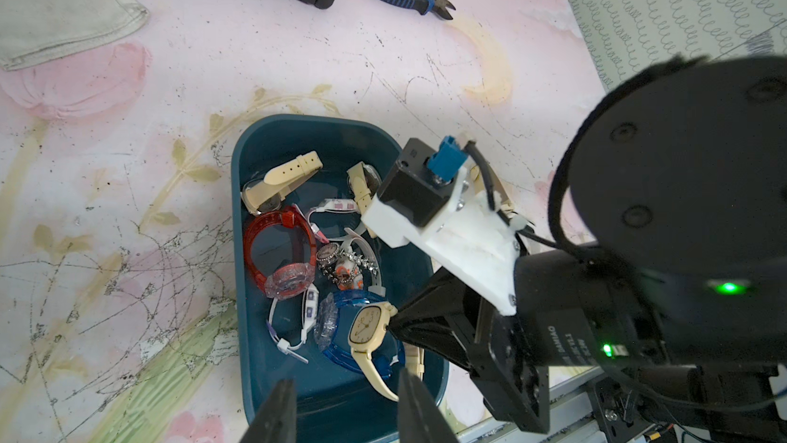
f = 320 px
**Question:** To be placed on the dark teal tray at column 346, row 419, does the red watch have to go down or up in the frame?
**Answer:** down

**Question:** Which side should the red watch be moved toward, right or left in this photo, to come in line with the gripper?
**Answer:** right

